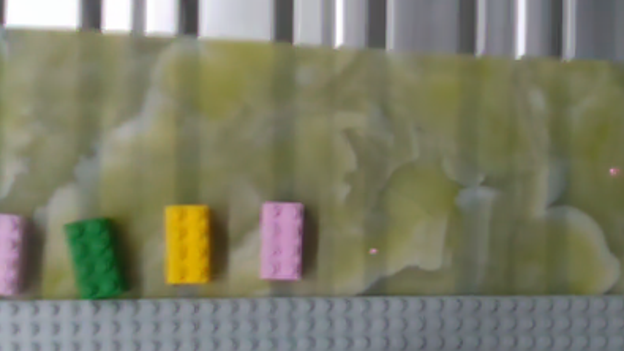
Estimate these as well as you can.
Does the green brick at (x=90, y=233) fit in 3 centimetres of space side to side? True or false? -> True
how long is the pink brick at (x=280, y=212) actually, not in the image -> 3.1 centimetres
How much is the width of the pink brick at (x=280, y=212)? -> 1.7 centimetres
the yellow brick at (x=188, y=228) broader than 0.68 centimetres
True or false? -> True
